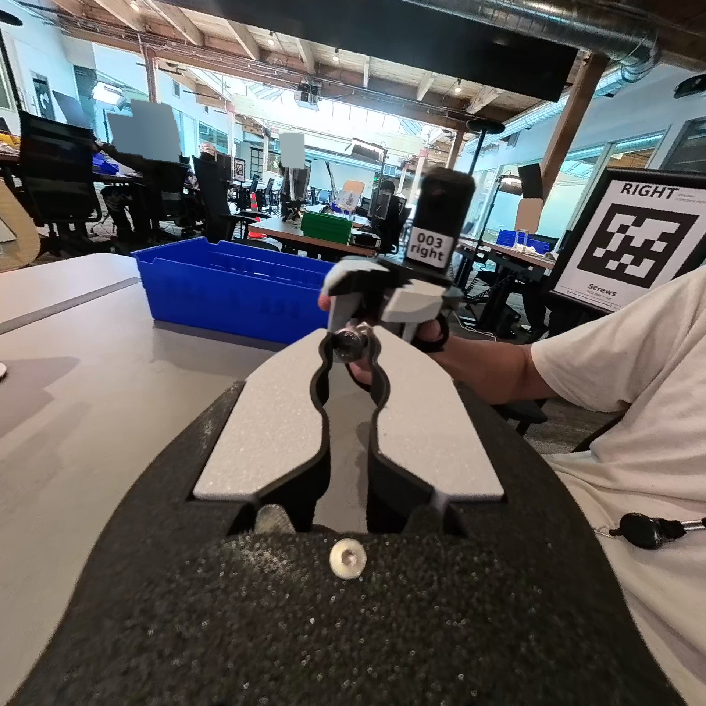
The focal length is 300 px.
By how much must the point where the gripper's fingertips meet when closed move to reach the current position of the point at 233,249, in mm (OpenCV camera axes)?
(-245, -202, 465)

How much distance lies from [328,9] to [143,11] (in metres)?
4.19

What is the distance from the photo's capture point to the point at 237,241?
2.32 meters

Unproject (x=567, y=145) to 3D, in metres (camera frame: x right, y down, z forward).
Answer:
(2.428, -2.358, 3.358)

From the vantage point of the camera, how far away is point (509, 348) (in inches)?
17.70

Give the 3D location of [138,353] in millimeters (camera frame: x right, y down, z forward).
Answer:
(-277, 1, 383)

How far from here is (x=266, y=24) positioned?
10.536ft

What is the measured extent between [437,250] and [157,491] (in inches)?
10.72

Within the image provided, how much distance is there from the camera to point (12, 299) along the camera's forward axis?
44.1 cm

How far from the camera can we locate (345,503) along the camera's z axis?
0.25 metres

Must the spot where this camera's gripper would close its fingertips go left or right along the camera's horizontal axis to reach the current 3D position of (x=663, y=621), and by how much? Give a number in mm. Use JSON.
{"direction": "right", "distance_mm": 271}

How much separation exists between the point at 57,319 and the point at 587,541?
23.24 inches

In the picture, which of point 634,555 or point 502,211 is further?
point 502,211

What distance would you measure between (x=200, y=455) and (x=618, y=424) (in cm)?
51.5

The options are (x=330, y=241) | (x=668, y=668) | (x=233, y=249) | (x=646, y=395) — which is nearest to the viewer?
(x=668, y=668)

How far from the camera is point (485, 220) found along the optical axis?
2.88m

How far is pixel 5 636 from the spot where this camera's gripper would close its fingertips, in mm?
232

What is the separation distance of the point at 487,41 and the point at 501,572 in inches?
184.43

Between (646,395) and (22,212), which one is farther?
(646,395)

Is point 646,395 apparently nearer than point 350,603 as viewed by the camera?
No

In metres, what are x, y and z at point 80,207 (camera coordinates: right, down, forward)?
(-2.193, -1.170, 2.383)

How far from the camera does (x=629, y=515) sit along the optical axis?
0.30 metres

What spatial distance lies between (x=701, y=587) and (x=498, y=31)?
4.60 metres

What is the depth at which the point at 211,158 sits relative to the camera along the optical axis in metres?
3.34

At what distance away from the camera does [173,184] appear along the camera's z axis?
3199 millimetres

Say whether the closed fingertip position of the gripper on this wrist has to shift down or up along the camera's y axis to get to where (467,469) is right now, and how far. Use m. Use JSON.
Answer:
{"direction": "down", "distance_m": 0.036}

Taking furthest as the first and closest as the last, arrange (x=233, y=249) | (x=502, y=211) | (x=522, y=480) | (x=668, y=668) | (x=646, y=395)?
(x=502, y=211) > (x=233, y=249) > (x=646, y=395) > (x=668, y=668) > (x=522, y=480)
